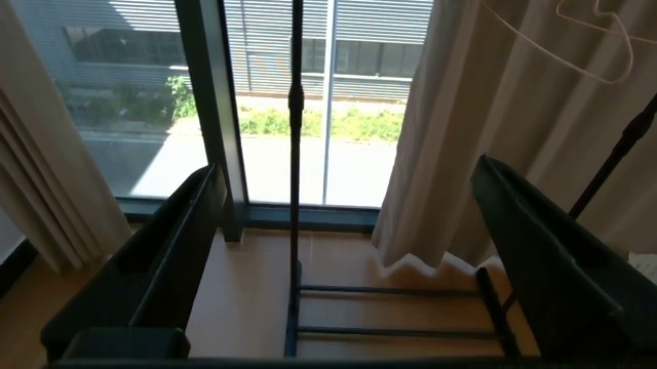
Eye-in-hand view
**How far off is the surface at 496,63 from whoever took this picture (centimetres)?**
About 88.4 centimetres from the camera.

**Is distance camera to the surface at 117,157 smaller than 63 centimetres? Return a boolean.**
False

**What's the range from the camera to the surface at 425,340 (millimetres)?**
Roughly 1227 millimetres.

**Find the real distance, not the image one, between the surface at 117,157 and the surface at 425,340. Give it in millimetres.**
Roughly 1436 millimetres in a straight line.

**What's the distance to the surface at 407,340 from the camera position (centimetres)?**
Approximately 122.2 centimetres.

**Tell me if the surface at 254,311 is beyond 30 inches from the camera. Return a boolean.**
True

